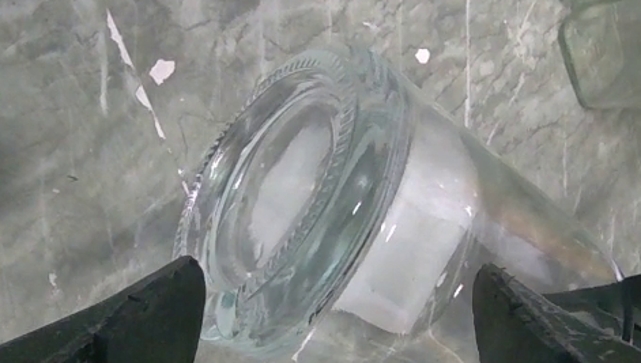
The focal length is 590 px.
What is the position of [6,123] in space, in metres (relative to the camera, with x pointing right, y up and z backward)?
(-0.089, 0.017, -0.174)

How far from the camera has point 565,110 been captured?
308mm

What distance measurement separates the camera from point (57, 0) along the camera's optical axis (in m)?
0.178

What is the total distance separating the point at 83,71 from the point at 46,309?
0.073 metres

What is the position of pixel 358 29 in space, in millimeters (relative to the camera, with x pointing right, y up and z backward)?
(16, 60, -234)

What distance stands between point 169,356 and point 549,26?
25.5 cm

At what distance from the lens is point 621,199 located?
34.5 cm

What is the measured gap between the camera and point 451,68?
262mm

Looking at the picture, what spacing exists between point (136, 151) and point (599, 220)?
10.48 inches

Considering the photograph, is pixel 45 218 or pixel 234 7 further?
pixel 234 7

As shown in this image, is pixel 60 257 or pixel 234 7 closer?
pixel 60 257

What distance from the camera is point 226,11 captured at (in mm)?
205

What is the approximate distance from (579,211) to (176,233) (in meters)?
0.229

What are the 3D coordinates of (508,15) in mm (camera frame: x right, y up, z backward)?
(91, 80, -279)

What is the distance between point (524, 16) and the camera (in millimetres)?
284

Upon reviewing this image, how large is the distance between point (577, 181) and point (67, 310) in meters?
0.263

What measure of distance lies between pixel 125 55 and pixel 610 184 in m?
0.279

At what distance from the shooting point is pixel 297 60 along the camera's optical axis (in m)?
0.217

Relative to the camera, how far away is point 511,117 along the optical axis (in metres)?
0.286

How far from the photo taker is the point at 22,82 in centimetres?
17.5
